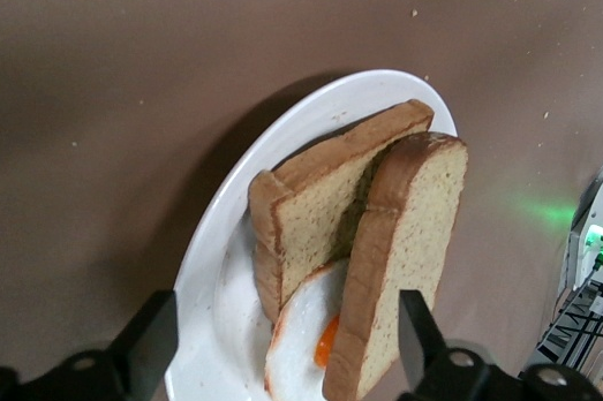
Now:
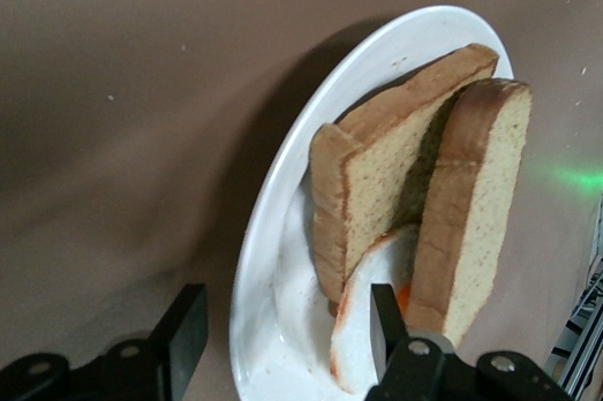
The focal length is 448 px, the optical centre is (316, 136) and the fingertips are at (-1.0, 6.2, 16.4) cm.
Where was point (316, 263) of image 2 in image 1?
[258, 288]
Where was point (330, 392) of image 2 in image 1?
out of view
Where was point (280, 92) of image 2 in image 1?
[230, 138]
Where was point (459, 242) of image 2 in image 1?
[380, 279]
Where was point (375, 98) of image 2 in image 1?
[312, 148]
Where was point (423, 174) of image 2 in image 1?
[360, 214]
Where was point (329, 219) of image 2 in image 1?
[266, 251]
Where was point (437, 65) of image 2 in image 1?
[376, 118]
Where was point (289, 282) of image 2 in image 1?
[232, 304]
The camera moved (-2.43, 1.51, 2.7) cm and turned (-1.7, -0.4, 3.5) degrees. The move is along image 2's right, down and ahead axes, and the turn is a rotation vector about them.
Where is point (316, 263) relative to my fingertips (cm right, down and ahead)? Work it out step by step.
Same point in image 1: (258, 288)
Lens distortion: small
Corrected for the turn = (258, 288) rotated by (1.7, 0.4, -3.5) degrees = (271, 276)
Shift in x = 271 − 316 = -45 px
Pixels from centre = 271 − 316 = -45 px
Depth = (focal length × move right − pixels from centre × move ahead) / shift = (448 × (-2.43) − (-45) × 2.7) / (-45) = (-1088.64 − (-121.5)) / (-45) = -967.14 / (-45) = 21.5 cm
Right of the camera = (x − centre x) × depth / focal length = (316 − 316) × 21.5 / 448 = 0.0 cm
Down from the camera = (y − centre y) × depth / focal length = (263 − 136) × 21.5 / 448 = 6.1 cm
Offset = (right, down, depth) − fingertips = (0.0, 6.1, 21.5) − (-1.0, 6.2, 16.4) = (1.0, -0.1, 5.1) cm
If I closed now, would that point be between the fingertips? no
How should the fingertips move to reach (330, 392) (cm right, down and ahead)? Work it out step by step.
Same point in image 1: out of view, so can't triangulate
Estimated depth ≈ 22.1 cm
Right of the camera ≈ 0.7 cm
Down from the camera ≈ 12.8 cm
Offset = (right, down, depth) − fingertips = (0.7, 12.8, 22.1) − (-1.0, 6.2, 16.4) = (1.7, 6.6, 5.7) cm
If I closed now, would that point be between the fingertips? no
